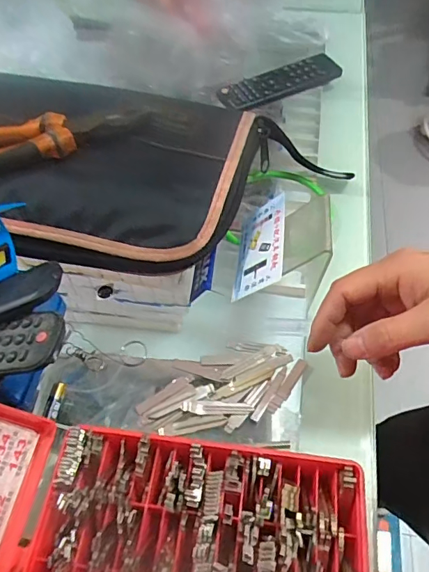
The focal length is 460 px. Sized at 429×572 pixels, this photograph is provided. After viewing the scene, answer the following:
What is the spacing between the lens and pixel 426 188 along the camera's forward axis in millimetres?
1637

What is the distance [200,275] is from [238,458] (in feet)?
0.52

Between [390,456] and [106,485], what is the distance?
0.41 metres

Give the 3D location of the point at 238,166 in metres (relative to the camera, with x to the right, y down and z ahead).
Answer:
(0.021, -0.104, 0.402)

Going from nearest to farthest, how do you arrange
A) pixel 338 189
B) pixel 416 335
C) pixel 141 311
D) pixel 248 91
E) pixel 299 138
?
pixel 416 335 → pixel 338 189 → pixel 248 91 → pixel 141 311 → pixel 299 138

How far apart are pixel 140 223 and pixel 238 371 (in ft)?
0.46

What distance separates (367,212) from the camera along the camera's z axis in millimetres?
463

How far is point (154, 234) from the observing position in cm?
36.5

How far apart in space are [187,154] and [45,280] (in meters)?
0.17

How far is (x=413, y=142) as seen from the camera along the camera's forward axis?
166.2 cm

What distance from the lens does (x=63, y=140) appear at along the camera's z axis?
383mm

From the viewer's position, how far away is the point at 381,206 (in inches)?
64.35

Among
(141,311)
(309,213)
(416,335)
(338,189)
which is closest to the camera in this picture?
(416,335)

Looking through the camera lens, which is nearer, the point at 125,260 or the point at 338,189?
the point at 125,260

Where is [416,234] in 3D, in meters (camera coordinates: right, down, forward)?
(0.795, -0.205, 1.813)

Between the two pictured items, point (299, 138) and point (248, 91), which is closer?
point (248, 91)

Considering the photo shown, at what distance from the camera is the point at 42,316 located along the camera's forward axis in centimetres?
30.7

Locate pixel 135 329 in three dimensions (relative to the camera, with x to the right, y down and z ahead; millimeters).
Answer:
(-120, 66, 698)

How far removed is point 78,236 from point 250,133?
188mm

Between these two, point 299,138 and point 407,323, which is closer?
point 407,323

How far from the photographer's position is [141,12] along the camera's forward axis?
0.49 meters

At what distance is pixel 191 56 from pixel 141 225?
0.27 meters

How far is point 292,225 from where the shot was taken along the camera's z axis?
360 mm
